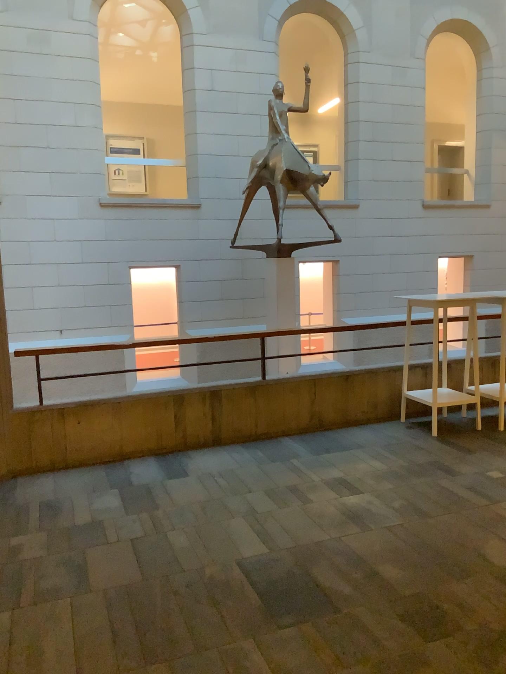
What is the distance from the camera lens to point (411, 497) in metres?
3.57

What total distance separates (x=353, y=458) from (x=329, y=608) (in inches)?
74.8

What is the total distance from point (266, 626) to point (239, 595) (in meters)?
0.25

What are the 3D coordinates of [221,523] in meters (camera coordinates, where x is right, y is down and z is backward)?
(-0.18, 1.14, -3.29)

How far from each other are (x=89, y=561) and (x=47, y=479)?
1313mm

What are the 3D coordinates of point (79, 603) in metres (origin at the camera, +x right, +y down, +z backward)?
(-0.79, 1.25, -2.56)

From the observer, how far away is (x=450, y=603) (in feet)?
8.14

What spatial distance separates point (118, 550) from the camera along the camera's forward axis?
302 cm

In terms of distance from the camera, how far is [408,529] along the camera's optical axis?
3.16 meters

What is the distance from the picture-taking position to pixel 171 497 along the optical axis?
3674mm

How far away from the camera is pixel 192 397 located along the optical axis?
471 centimetres

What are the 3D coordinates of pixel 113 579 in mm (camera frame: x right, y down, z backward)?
(-678, 1223, -2742)

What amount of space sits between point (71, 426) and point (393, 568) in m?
2.64

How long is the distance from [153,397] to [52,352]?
33.8 inches

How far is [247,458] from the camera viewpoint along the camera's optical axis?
441 cm

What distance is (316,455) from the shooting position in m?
4.40

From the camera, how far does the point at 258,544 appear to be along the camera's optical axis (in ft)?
9.95
